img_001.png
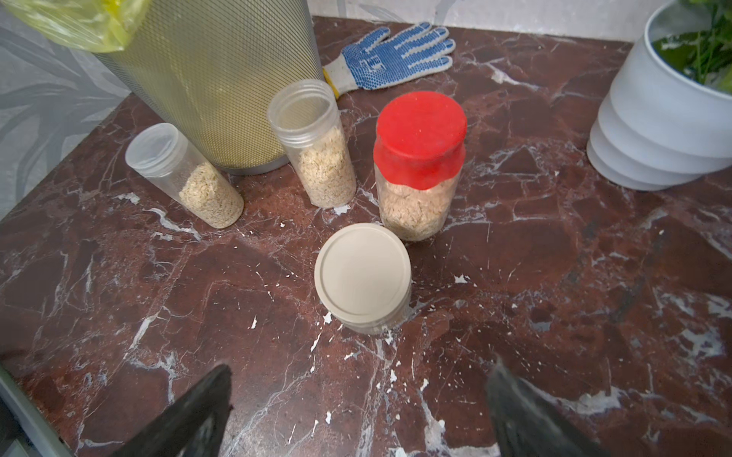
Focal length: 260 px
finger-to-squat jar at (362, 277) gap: 4.3 inches
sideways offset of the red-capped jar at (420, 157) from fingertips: right 1.6 inches
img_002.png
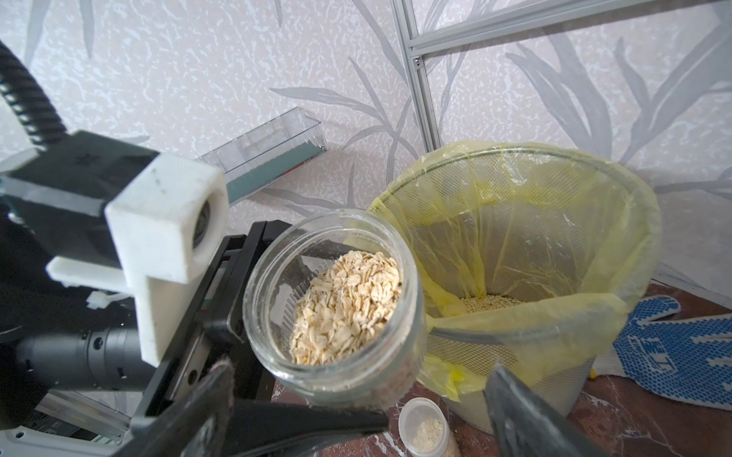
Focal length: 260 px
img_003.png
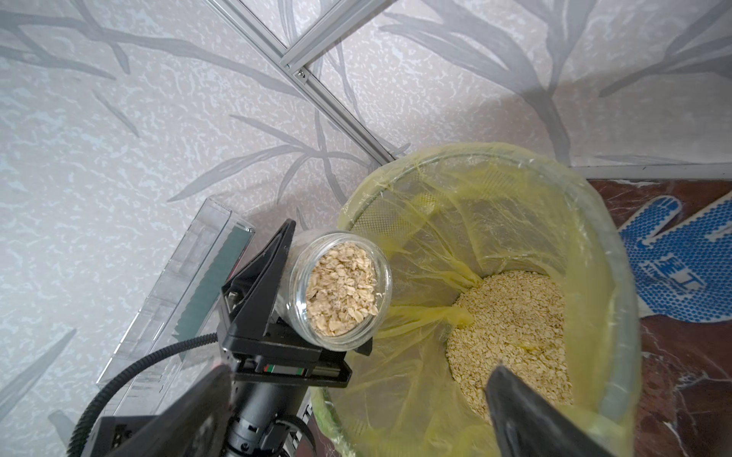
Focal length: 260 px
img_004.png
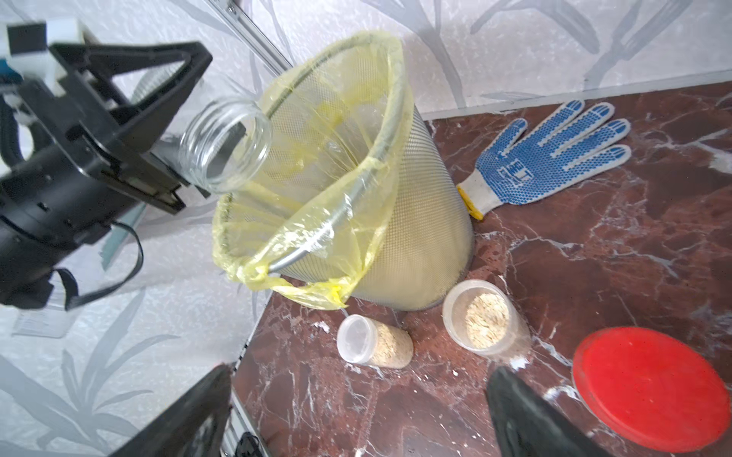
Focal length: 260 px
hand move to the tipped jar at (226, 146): left 4.1 inches; up 2.1 inches; forward 5.6 inches
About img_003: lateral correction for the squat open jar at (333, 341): left
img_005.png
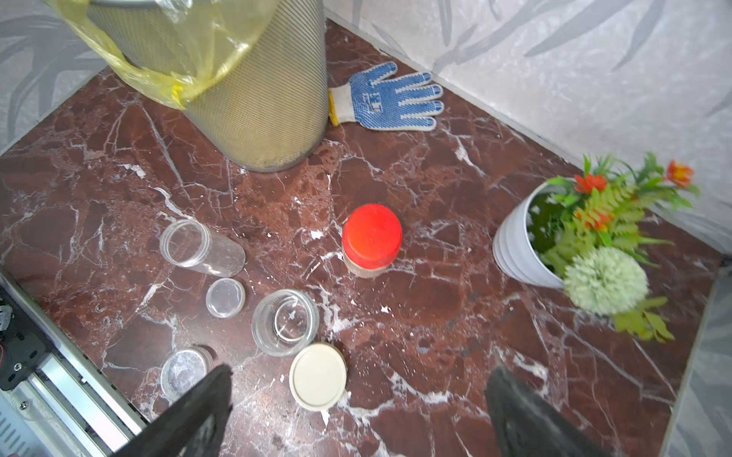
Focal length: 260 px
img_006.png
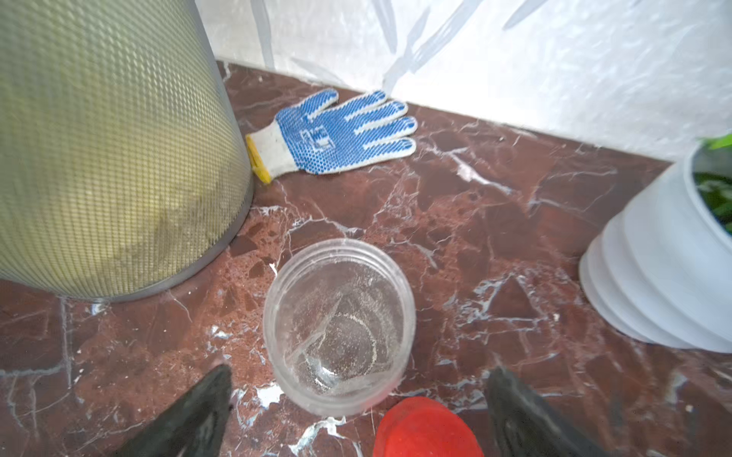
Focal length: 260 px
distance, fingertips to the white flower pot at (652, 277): 8.5 inches
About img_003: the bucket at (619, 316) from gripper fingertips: 5.3 inches
